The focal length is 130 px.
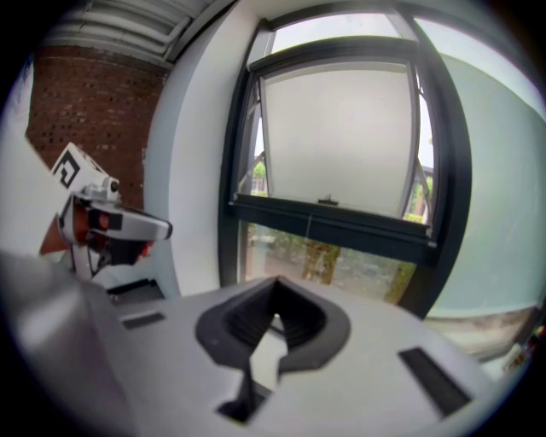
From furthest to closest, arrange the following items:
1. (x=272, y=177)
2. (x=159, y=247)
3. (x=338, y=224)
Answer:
(x=272, y=177), (x=159, y=247), (x=338, y=224)

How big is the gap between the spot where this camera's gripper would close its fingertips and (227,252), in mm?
669

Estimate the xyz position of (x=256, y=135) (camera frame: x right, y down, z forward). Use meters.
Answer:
(-0.117, -0.486, 0.701)

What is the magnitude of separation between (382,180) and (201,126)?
0.874m

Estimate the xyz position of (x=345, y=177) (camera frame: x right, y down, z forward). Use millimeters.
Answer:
(361, -195, 608)

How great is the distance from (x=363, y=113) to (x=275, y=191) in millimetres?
676

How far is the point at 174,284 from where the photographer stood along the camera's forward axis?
0.496 metres

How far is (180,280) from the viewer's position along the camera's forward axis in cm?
48.8

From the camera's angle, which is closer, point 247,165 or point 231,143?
point 231,143

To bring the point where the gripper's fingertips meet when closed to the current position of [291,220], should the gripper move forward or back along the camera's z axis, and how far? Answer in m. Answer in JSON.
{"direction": "forward", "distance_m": 0.365}

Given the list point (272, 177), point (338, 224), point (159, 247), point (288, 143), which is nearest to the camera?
point (338, 224)

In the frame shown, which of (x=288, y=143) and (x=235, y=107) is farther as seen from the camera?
(x=288, y=143)

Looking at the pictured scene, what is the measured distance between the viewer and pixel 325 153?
23.97 inches

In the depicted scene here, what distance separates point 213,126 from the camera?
19.48 inches

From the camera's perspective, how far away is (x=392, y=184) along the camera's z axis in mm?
491

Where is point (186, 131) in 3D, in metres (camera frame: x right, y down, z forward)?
(-0.357, -0.334, 0.399)

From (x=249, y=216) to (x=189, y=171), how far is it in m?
0.324

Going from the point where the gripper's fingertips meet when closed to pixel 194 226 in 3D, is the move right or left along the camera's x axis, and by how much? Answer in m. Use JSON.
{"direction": "left", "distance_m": 0.364}

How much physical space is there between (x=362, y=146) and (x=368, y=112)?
0.556 ft

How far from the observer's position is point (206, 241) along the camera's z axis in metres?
0.601

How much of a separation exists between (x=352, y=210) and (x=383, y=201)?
0.360 m

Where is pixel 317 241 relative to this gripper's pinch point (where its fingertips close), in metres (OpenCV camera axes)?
(0.156, 0.038, 0.330)

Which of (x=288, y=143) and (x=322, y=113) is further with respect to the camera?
(x=288, y=143)

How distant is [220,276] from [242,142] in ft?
2.537

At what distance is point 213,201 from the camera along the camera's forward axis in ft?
1.973

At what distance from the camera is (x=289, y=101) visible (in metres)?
0.570

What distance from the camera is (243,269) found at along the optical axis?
857 mm
